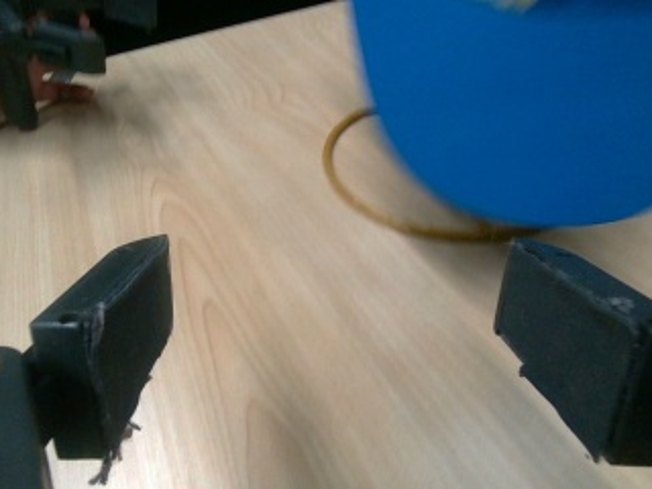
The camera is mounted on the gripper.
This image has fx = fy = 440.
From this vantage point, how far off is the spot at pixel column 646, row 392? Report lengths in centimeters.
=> 6.9cm.
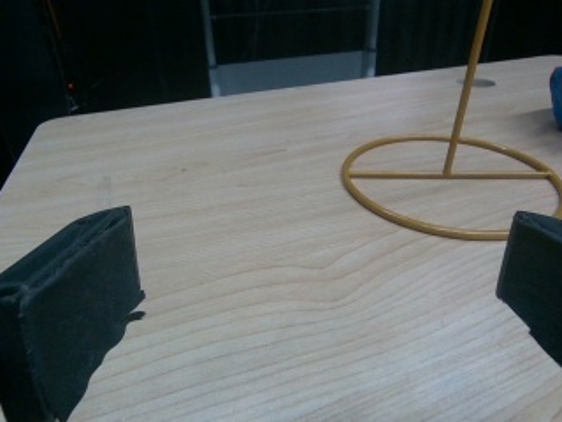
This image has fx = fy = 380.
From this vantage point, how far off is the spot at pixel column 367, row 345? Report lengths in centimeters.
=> 16.7cm.
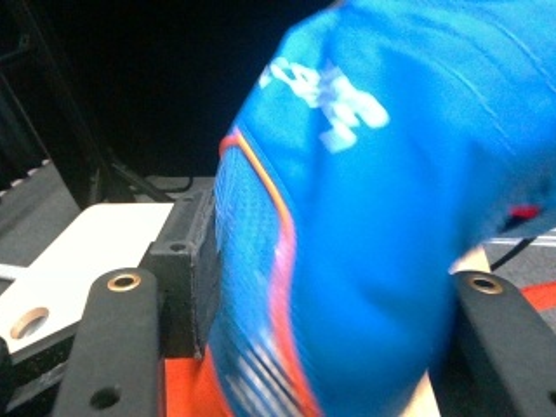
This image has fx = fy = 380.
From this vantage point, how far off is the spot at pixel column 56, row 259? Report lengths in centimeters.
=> 53.7cm.
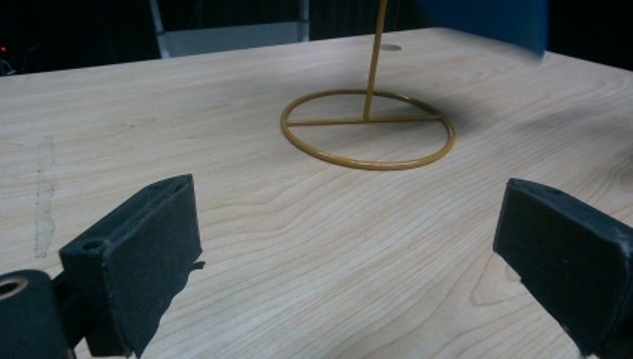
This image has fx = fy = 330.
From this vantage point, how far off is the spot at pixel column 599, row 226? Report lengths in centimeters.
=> 6.4cm.
